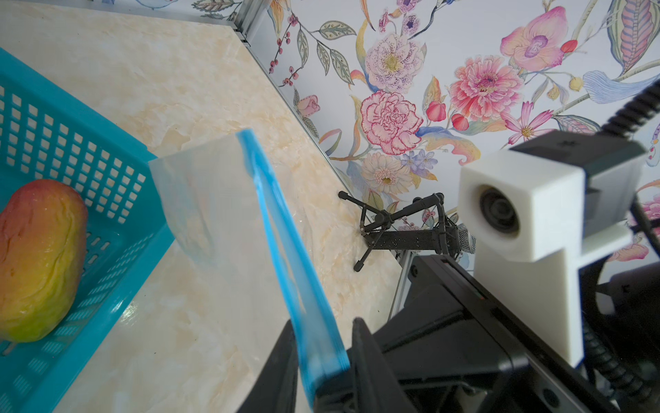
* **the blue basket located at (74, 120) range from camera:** 0.18 metres
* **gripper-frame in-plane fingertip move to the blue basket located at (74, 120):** 0.20 metres left; 0.06 metres up
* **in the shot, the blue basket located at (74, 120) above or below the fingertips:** above
